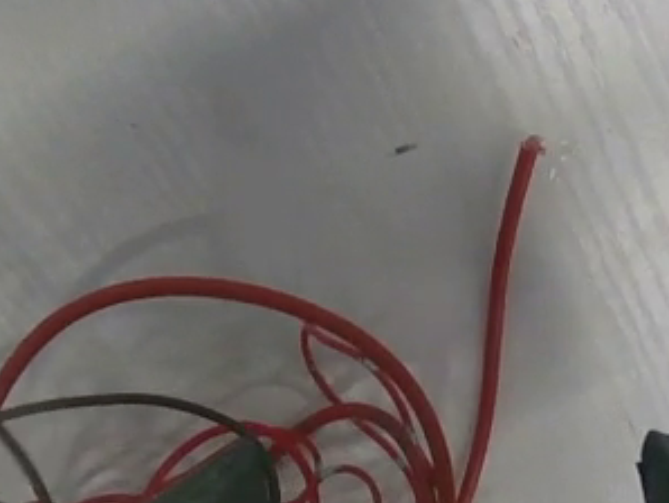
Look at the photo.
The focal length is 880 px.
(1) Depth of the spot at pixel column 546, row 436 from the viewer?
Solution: around 177 mm
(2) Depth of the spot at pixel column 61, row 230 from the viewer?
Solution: around 170 mm
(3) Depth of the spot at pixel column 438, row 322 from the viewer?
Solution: around 171 mm
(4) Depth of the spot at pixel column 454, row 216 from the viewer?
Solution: around 165 mm
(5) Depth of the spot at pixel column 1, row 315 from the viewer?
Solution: around 176 mm
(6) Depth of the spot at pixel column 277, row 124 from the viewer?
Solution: around 162 mm
